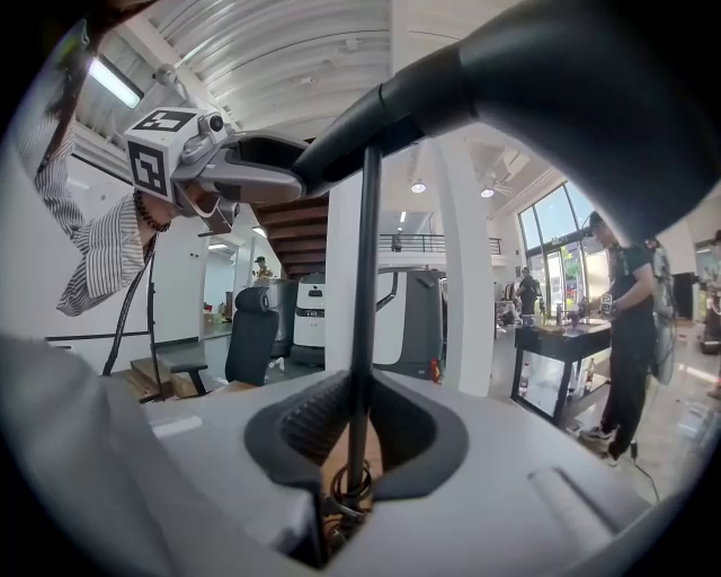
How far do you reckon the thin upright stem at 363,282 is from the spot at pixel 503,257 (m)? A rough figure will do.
They're about 7.7 m apart.
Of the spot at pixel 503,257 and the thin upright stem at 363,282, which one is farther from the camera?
The more distant is the spot at pixel 503,257.
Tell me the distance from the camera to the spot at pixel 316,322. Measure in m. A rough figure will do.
Around 1.8 m.
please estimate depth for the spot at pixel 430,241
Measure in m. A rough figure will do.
6.1 m.
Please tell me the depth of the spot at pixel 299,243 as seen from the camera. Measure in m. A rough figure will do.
I'd estimate 2.6 m.
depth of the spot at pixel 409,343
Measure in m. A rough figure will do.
About 1.3 m from the camera.
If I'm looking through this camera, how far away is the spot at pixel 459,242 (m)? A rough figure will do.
About 0.9 m from the camera.
